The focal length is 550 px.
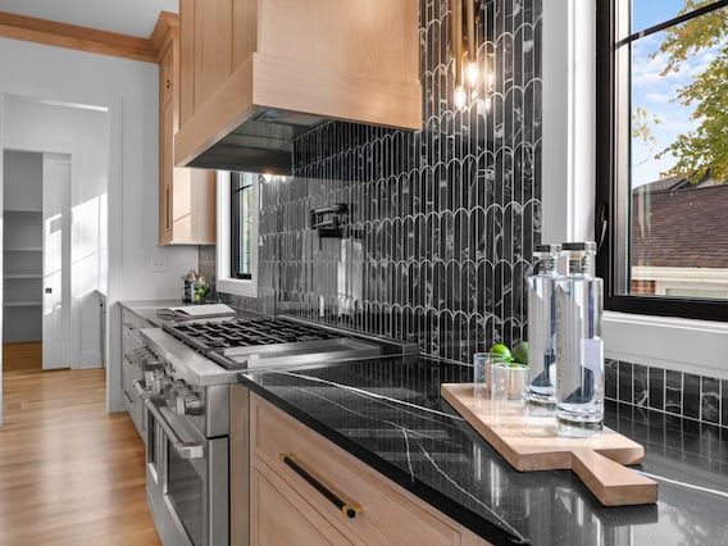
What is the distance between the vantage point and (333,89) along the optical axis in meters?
1.65

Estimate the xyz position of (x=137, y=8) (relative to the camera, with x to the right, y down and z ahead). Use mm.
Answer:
(-1556, -1823, 3832)

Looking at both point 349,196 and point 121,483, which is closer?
point 349,196

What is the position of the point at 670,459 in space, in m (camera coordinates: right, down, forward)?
(0.48, 0.29, 0.84)

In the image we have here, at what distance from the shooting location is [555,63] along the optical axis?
4.32 feet

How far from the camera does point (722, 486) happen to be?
734 mm

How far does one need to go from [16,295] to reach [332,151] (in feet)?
22.2

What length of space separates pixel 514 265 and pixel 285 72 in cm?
84

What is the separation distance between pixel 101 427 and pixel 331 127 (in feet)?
9.18

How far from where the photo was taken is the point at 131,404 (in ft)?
12.4

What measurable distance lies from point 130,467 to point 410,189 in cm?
236

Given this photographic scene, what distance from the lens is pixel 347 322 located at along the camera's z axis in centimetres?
222

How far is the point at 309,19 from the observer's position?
5.34ft

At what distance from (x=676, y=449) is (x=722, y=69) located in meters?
0.76

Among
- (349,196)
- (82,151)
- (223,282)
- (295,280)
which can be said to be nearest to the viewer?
(349,196)

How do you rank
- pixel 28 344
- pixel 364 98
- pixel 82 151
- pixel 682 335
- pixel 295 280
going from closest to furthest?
1. pixel 682 335
2. pixel 364 98
3. pixel 295 280
4. pixel 82 151
5. pixel 28 344

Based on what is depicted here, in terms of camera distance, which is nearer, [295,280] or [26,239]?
[295,280]

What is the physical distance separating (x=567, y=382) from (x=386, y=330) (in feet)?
3.72

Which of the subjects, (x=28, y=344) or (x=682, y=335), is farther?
(x=28, y=344)

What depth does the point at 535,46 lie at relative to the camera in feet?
4.52

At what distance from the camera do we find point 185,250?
186 inches

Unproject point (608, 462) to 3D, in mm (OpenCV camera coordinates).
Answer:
(332, 257, 738)

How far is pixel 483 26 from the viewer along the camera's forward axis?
1.55 m
